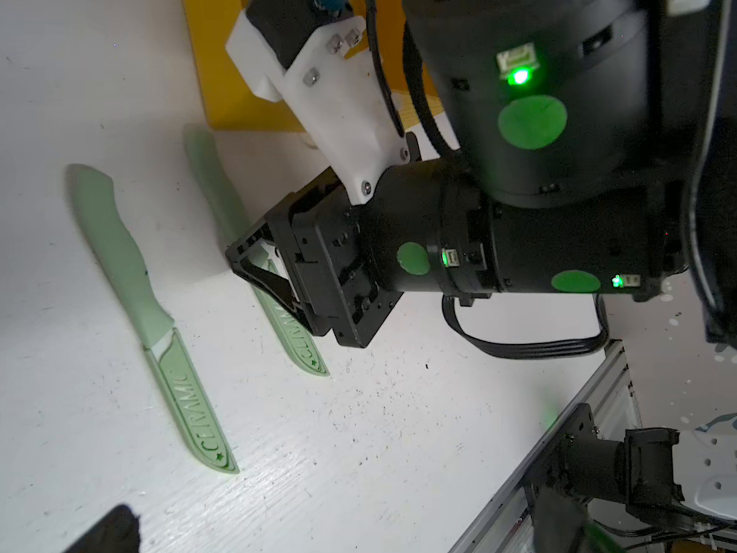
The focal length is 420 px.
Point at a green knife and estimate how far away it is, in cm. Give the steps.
Location: (88, 185)
Endpoints: (78, 164), (212, 467)
Size in pixels = √((212 − 78)² + (467 − 164)²) = 331 px
Real size ≈ 16.7 cm
Depth = focal length × real size ÷ size in pixels = 420 × 16.7 ÷ 331 = 21.2 cm
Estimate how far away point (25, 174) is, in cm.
19.6
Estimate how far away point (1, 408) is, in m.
0.181
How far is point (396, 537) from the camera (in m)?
0.323
